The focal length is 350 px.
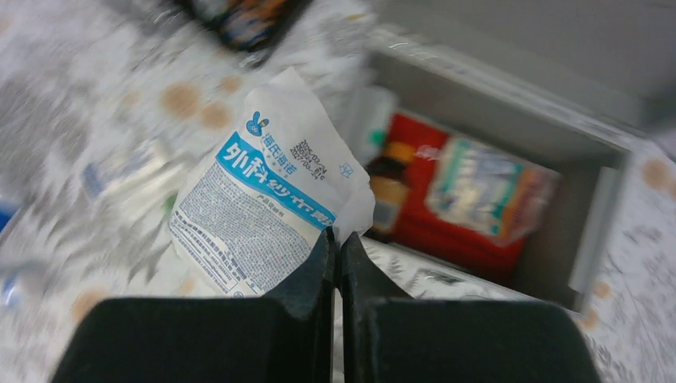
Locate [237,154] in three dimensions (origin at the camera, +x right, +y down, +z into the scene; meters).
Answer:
(-0.042, -0.017, 0.139)

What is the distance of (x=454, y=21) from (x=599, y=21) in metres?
0.100

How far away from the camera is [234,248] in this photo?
6.07 inches

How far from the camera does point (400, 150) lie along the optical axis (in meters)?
0.341

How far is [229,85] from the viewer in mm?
378

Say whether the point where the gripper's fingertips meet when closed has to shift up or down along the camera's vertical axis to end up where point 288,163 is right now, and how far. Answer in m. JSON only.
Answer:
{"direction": "up", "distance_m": 0.031}

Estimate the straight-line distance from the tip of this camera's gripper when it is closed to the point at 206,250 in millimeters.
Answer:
62

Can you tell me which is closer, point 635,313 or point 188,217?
point 188,217

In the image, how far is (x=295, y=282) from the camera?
0.089 meters

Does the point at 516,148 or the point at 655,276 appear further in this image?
the point at 655,276

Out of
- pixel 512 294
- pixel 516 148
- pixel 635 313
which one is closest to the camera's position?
pixel 512 294

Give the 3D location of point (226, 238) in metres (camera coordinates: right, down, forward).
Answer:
(-0.051, 0.019, 0.153)

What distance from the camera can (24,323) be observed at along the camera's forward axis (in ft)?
1.143

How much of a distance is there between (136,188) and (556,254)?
43.1cm

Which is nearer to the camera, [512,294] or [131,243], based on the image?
[512,294]

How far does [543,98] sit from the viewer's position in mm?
289

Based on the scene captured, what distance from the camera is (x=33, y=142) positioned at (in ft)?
1.164

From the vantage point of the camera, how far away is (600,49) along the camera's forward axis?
0.865 ft

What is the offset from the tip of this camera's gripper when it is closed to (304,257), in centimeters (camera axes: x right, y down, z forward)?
(-1.5, 0.9, 0.3)

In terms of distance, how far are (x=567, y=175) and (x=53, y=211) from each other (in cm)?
53.7

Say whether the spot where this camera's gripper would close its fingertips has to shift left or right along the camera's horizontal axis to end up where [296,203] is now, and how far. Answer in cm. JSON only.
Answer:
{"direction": "left", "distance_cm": 1.8}

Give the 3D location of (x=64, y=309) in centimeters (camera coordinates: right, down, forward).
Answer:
(-28.6, 11.9, 35.3)

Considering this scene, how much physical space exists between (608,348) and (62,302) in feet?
2.045

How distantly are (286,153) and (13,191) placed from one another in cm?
38.0

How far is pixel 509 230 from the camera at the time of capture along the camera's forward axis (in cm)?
36.9

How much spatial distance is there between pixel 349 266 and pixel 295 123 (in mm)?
66

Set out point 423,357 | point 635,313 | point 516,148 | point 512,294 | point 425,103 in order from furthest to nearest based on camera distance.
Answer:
point 635,313 → point 516,148 → point 425,103 → point 512,294 → point 423,357
